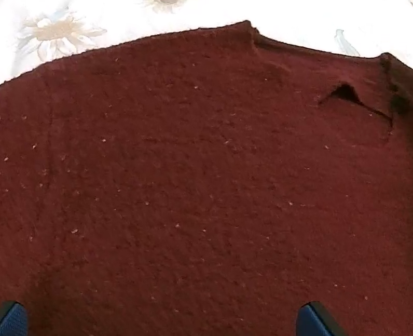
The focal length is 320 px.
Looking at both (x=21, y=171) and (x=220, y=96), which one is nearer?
(x=21, y=171)

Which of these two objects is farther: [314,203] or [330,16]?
[330,16]

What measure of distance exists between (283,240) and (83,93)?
160 millimetres

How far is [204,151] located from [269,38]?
14.0 centimetres

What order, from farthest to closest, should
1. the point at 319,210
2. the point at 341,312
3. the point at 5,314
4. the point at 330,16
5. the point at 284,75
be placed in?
the point at 330,16 > the point at 284,75 > the point at 319,210 > the point at 341,312 > the point at 5,314

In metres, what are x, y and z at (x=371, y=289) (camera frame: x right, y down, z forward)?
(0.111, 0.074, 0.178)

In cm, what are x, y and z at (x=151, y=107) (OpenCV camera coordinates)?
(-3.6, -4.1, 20.8)

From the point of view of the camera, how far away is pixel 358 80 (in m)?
0.270

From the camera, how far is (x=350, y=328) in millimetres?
164

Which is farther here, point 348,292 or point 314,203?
point 314,203

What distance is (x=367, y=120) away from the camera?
0.250 metres

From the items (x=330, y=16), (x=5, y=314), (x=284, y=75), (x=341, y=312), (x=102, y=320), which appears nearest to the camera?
(x=5, y=314)

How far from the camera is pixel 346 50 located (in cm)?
30.2

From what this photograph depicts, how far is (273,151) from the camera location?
0.695ft

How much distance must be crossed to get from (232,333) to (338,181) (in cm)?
12.5

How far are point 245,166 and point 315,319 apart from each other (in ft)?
0.388

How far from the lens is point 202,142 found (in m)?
0.203

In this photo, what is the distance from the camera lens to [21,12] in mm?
261

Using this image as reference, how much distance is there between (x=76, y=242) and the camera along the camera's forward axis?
0.157 metres

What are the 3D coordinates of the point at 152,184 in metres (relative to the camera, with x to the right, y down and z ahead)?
(-0.031, 0.009, 0.184)

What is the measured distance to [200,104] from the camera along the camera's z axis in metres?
0.218

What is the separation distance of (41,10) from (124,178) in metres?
0.219

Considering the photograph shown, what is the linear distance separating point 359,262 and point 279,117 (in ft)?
0.375
